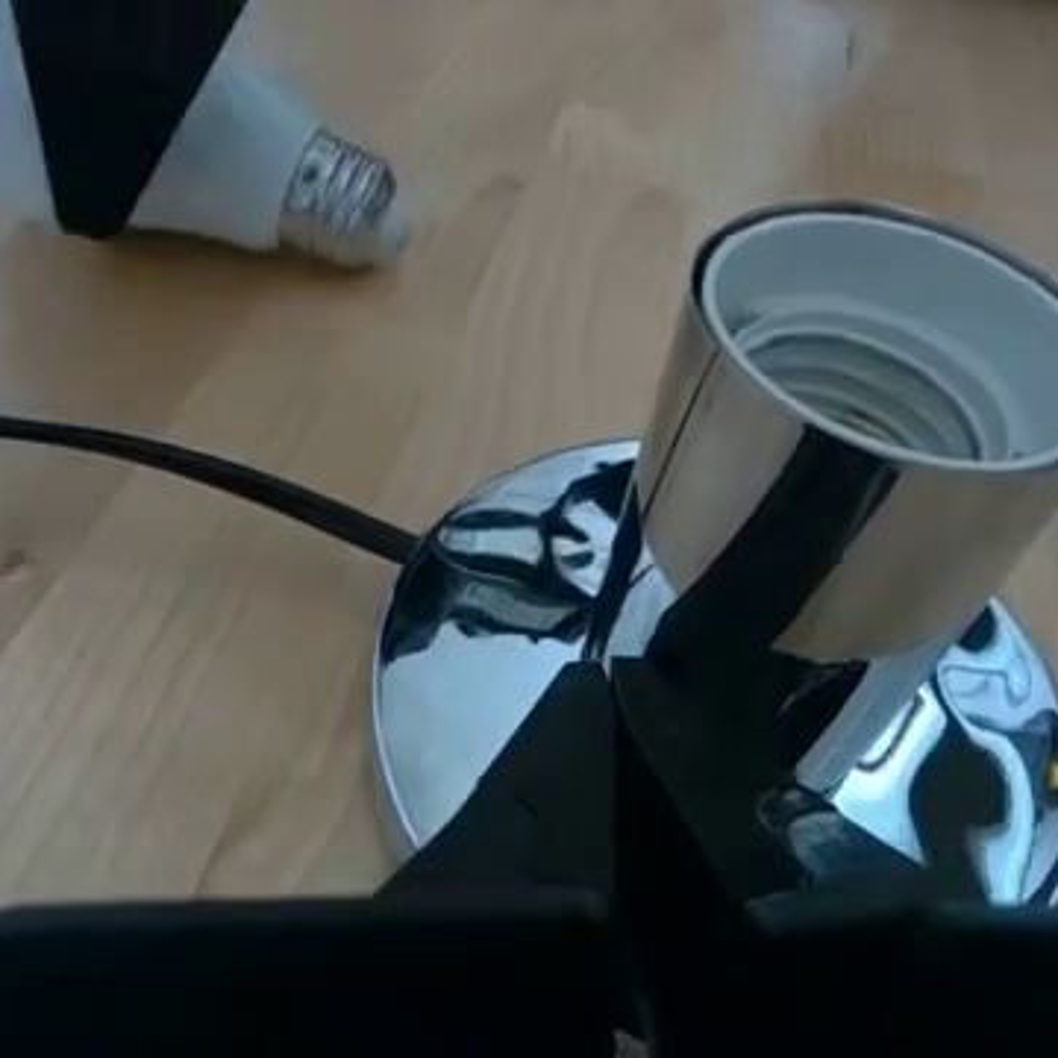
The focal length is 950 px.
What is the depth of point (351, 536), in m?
0.156
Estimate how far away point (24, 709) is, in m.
0.137
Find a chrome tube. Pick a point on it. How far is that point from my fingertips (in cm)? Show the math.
Where the fingertips would meet: at (609, 703), depth ≈ 11.0 cm
Chrome tube: at (889, 412), depth ≈ 10.2 cm
Forward = object depth − fingertip depth = 10.2 − 11.0 = -0.8 cm
Right of the fingertips ≈ 2.9 cm
Down from the fingertips ≈ -3.2 cm
Straight-line distance = √(forward² + right² + down²) = √((-0.8)² + 2.9² + (-3.2)²) = 4.4 cm
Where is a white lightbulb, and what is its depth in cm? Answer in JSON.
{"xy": [263, 186], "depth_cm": 19.7}
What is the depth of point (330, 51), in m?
0.291
